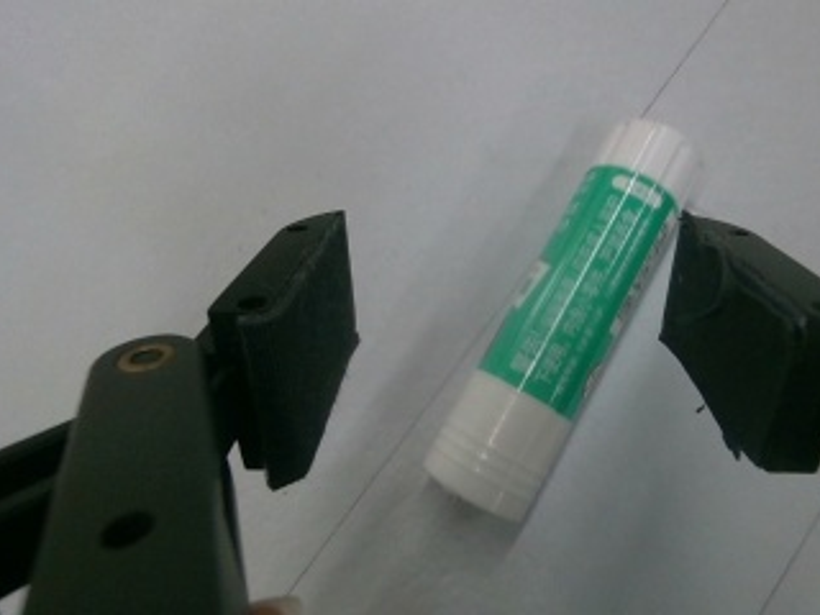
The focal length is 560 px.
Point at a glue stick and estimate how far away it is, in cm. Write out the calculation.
Location: (565, 313)
Edge pixels: (469, 500), (668, 129)
Size in pixels = sqrt((668 - 469)^2 + (500 - 129)^2) = 421 px
True size: about 9.4 cm
Distance from the camera = focal length * true size / size in pixels = 560 * 9.4 / 421 = 12.5 cm
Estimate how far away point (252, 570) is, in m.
0.136
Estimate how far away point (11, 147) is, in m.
0.161
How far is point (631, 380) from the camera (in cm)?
14.2
